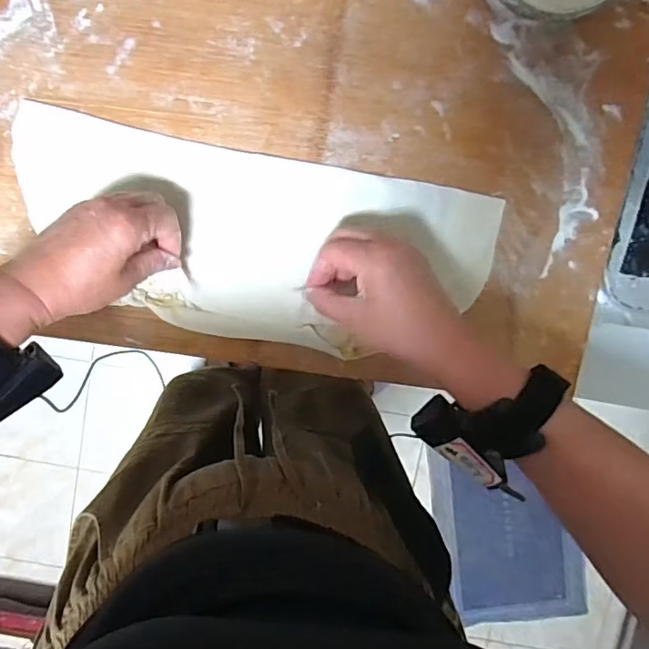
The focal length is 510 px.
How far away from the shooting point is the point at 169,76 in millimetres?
403

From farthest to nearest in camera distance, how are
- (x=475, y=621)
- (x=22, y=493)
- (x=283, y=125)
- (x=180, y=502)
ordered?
(x=475, y=621)
(x=22, y=493)
(x=283, y=125)
(x=180, y=502)

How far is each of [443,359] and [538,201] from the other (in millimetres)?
194

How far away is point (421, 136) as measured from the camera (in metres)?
0.45

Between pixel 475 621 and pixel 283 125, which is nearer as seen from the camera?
pixel 283 125

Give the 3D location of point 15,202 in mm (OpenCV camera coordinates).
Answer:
(-270, -107, 397)

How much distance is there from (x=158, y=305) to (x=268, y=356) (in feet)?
0.35

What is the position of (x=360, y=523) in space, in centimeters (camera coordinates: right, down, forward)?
(2.2, 14.6, 38.7)

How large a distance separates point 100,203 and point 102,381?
1075mm

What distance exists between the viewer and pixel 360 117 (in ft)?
1.42

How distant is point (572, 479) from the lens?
0.34 m

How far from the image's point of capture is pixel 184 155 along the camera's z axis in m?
0.41

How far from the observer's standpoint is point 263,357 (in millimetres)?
451

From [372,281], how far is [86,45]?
30.6 centimetres

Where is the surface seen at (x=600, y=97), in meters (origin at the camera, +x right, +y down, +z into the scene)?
(0.220, -0.189, 0.466)

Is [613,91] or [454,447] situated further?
[613,91]

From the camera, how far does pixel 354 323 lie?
392mm

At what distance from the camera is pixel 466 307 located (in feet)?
1.53

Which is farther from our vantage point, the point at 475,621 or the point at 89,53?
the point at 475,621

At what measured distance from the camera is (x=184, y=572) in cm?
27.9

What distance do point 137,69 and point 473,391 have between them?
36.1cm

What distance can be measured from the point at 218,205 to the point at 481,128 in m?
0.23

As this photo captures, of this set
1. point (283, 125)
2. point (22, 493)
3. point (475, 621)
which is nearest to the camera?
point (283, 125)
